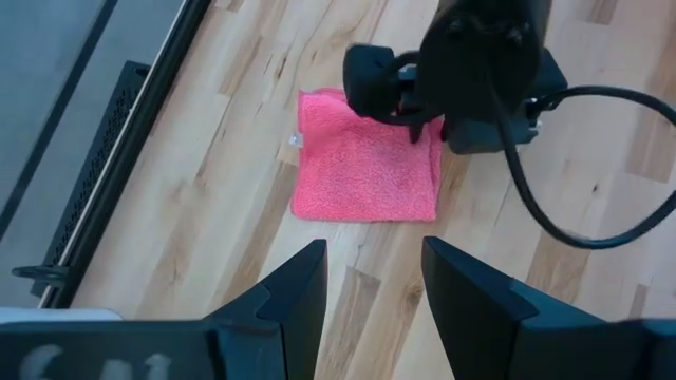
<question>my fingertips and the small white tag at (297, 137), less than 200 millimeters apart?</question>
<answer>No.</answer>
<question>Distance of the towel at (367, 173) from the gripper fingertips in millimeters?</question>
<answer>265 millimeters.</answer>
